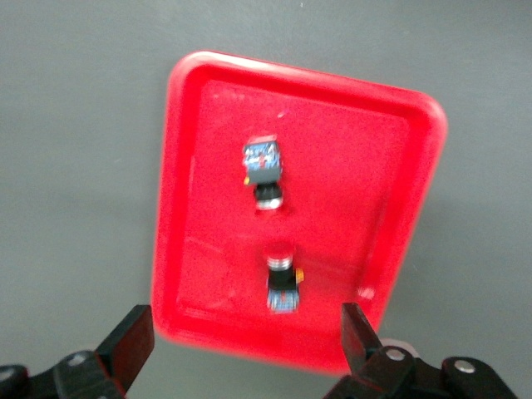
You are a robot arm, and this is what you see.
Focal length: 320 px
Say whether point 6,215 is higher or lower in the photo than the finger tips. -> higher
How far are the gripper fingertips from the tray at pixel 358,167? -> 23 centimeters
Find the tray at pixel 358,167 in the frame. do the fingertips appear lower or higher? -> lower
